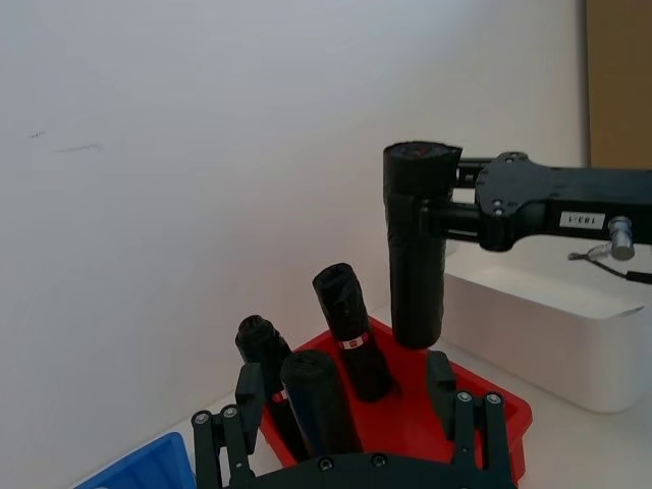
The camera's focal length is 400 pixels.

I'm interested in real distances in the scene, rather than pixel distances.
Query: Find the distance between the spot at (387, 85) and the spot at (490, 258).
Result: The distance is about 30.5 cm.
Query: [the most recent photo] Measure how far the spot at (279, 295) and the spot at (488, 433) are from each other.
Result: Somewhere around 42.4 cm.
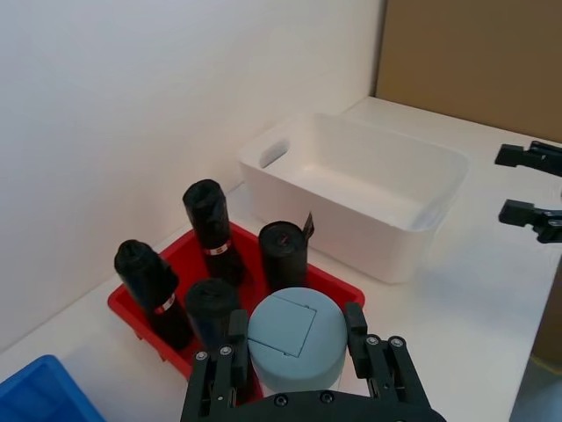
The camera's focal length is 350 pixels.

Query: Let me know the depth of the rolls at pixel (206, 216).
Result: Roughly 36.3 cm from the viewpoint.
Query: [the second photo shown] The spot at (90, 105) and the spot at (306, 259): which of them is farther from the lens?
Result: My answer is the spot at (90, 105).
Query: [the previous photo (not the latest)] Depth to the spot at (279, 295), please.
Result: It's about 54.7 cm away.
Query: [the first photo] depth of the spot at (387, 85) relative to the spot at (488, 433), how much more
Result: 43.0 cm farther.
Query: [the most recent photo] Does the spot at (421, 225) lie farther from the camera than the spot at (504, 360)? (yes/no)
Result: Yes.
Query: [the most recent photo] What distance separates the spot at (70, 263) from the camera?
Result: Around 44.0 cm.
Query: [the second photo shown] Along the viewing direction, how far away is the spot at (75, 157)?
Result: It's roughly 39.5 cm from the lens.
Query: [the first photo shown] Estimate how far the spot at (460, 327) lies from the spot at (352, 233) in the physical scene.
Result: Just about 20.2 cm.
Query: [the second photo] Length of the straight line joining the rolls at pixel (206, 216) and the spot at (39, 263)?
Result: Straight line: 22.2 cm.
